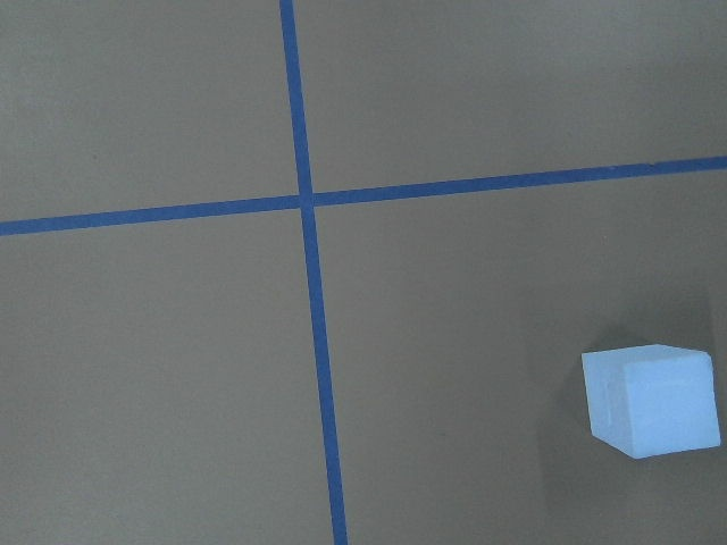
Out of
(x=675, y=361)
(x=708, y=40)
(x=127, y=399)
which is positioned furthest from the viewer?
(x=708, y=40)

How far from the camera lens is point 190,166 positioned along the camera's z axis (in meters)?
0.385

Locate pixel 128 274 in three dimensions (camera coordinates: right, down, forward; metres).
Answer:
(-0.169, 0.000, 0.380)

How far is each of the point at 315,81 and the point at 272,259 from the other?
0.446ft

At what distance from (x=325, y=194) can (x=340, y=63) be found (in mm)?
99

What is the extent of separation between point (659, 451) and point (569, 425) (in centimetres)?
7.5

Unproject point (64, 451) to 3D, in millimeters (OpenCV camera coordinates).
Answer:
(-213, 126, 375)

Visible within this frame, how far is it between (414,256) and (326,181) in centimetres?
8.5

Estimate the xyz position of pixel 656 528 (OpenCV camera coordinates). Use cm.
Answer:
(22.0, 19.1, 39.4)

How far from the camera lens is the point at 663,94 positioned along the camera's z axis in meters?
0.404

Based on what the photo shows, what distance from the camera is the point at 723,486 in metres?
0.398

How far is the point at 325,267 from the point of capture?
38.7 cm

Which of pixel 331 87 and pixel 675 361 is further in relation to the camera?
pixel 331 87

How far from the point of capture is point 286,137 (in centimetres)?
38.9

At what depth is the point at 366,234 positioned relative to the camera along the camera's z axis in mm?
390

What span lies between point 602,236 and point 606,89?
0.372 feet

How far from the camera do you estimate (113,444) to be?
0.376m

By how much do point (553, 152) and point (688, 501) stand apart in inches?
11.14

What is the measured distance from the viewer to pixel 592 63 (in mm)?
402

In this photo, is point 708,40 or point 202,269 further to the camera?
point 708,40

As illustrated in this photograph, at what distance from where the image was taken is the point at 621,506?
394 millimetres

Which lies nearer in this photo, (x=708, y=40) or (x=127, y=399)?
(x=127, y=399)

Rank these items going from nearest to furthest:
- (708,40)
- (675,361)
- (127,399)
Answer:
(675,361), (127,399), (708,40)
